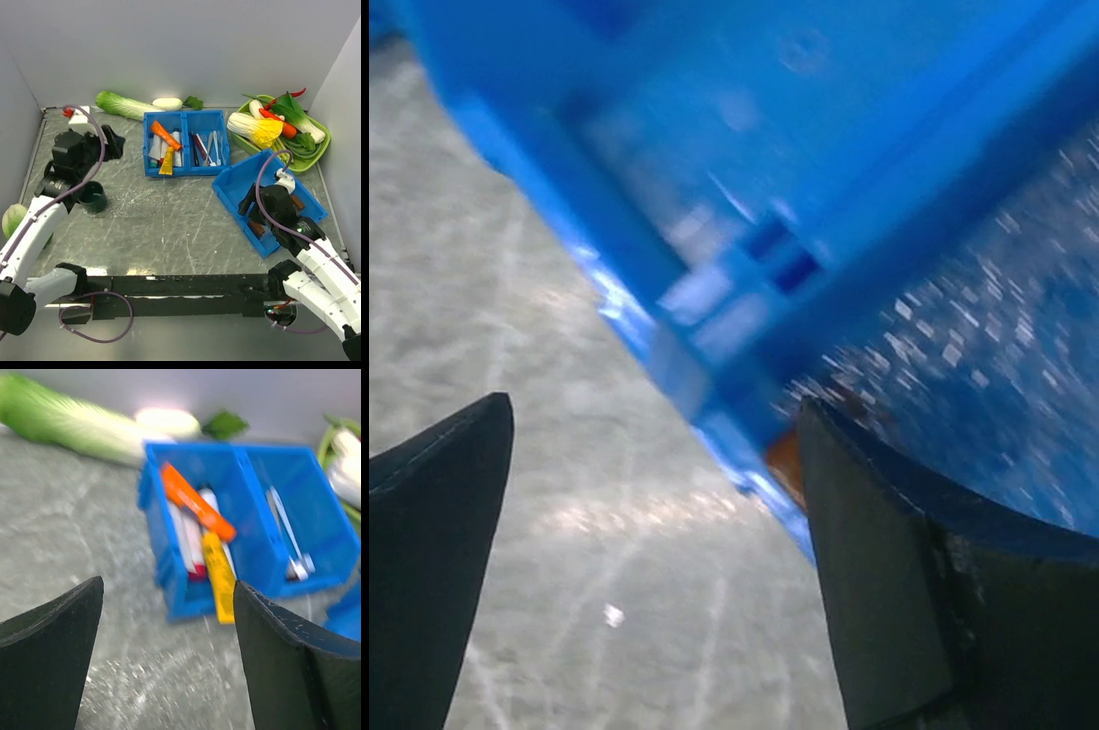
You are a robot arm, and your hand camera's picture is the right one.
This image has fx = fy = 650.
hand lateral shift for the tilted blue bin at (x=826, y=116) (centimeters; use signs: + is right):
+6.3
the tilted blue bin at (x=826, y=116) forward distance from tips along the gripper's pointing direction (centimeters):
14.3
